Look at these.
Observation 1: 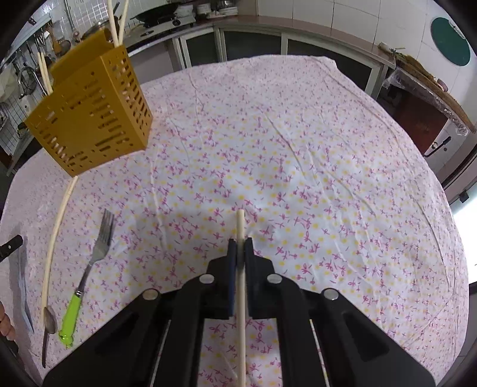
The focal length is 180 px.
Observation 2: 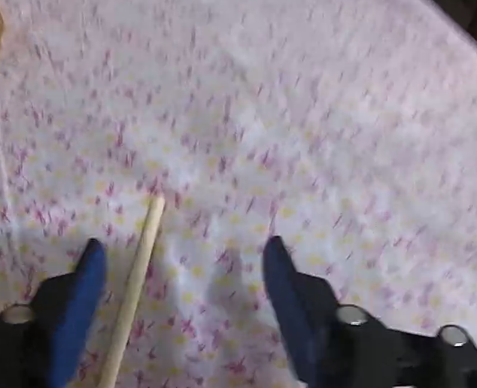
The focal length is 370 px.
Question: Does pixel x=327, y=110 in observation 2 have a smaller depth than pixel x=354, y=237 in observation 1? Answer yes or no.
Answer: No

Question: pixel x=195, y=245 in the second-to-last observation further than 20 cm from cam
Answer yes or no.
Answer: No

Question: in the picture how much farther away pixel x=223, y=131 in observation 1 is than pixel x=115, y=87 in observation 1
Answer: Around 7.3 cm

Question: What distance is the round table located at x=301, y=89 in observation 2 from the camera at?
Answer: Around 20.6 cm

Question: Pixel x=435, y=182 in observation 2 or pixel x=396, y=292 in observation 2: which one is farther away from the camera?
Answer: Pixel x=435, y=182 in observation 2

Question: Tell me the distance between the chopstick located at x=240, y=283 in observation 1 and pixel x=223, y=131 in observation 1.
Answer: Around 15.9 cm

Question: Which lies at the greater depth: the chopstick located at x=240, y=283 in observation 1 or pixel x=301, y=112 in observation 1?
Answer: Pixel x=301, y=112 in observation 1

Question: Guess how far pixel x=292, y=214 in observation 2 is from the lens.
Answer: Around 16.6 cm

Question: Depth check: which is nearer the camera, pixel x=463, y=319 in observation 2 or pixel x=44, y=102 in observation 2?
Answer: Pixel x=463, y=319 in observation 2

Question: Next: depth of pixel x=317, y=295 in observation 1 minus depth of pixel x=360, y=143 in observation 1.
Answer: Around -11.5 cm

